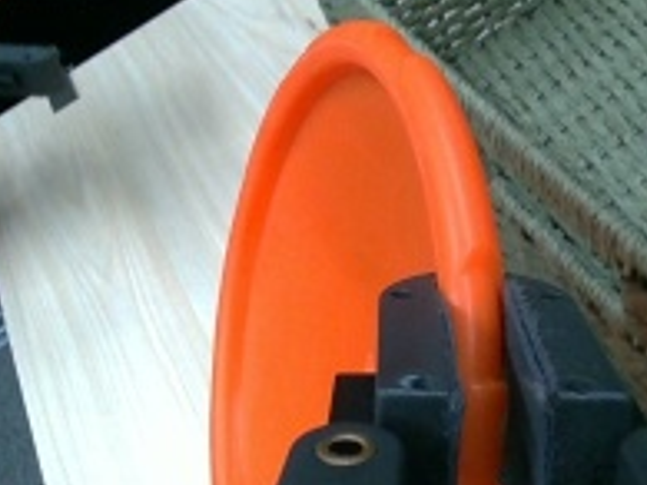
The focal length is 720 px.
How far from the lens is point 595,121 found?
1.207ft

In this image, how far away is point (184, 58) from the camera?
55.0 centimetres

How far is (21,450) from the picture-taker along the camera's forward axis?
1.323m

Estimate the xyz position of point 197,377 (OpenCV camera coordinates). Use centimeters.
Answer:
(-6.4, 7.0, 38.1)

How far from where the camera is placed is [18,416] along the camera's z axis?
4.489 ft

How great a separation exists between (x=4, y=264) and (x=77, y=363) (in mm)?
114

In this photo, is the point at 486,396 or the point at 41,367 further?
the point at 41,367

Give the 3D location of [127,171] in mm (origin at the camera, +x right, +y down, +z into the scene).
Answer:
(-128, -47, 499)

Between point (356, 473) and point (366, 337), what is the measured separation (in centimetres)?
13.9

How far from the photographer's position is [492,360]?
0.088 metres

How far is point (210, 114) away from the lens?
50.1 centimetres

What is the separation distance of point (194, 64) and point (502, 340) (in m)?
0.485

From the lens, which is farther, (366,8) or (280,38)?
(280,38)

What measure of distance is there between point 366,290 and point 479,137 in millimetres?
86

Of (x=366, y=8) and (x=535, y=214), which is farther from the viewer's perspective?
(x=366, y=8)

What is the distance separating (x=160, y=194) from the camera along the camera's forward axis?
0.473 m

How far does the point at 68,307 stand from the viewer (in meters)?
0.446

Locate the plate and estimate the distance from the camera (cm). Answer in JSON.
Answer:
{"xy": [336, 293], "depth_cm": 21.3}
